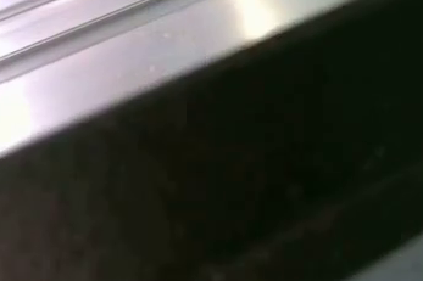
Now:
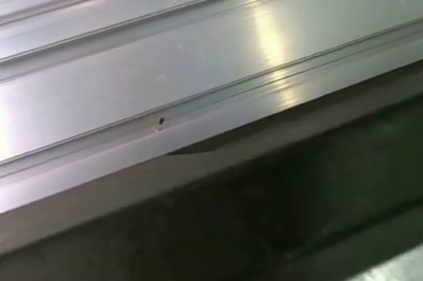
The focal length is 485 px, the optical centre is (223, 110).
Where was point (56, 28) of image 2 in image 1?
[34, 28]
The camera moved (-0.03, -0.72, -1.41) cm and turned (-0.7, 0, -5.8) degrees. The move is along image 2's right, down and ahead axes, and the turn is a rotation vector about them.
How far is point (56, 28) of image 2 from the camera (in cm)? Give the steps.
In image 1: (34, 28)
Lens distortion: small
Corrected for the turn = (34, 28) rotated by (0.7, 0, 5.8) degrees = (43, 3)
Parallax in y = 3 − 28 = -25 px
Pixels from centre = 3 − 110 = -107 px
Depth = (focal length × move down − pixels from centre × move ahead) / parallax = (485 × (-0.72) − (-107) × (-1.41)) / (-25) = (-349.2 − 150.87) / (-25) = -500.07 / (-25) = 20.0 cm
